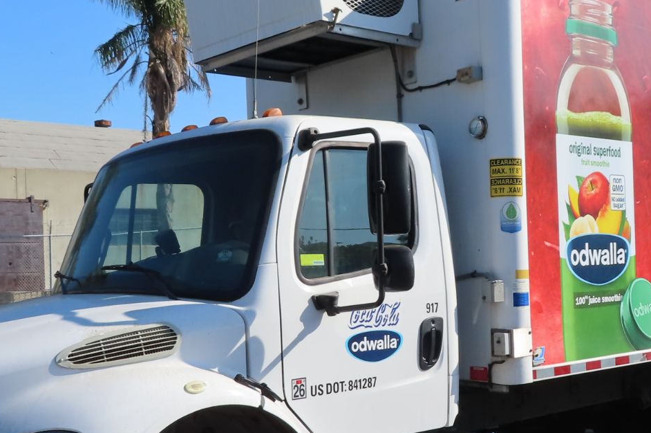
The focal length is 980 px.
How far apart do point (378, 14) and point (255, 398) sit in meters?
2.53

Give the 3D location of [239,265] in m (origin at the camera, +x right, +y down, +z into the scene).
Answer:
(-0.42, 0.24, 4.84)

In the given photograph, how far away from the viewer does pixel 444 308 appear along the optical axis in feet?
18.0

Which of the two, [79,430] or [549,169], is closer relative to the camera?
[79,430]

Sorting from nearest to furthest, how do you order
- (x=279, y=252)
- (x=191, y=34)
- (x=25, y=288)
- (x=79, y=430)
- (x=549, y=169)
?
(x=79, y=430) → (x=279, y=252) → (x=549, y=169) → (x=191, y=34) → (x=25, y=288)

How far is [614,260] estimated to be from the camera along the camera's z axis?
6240 millimetres

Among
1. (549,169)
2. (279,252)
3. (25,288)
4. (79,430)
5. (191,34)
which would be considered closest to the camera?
(79,430)

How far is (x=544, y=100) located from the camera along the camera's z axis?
230 inches

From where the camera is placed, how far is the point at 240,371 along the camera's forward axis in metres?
4.64

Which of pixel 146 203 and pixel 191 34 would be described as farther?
pixel 191 34

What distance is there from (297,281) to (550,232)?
1.75 m

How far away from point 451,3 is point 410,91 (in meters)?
0.57

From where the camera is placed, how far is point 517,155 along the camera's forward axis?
562cm

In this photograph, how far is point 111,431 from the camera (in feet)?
13.4

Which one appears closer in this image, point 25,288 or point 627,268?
point 627,268

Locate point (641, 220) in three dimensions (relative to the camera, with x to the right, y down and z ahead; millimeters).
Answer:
(2107, 30, 6502)

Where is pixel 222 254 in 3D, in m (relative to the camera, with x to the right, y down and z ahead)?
(-0.51, 0.19, 4.93)

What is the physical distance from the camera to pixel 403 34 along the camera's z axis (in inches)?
237

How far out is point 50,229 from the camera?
31.5 metres

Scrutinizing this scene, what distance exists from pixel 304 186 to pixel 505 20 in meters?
1.63

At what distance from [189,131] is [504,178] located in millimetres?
1797

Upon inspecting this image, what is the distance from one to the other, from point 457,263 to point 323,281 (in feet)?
3.72

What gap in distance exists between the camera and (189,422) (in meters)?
4.51
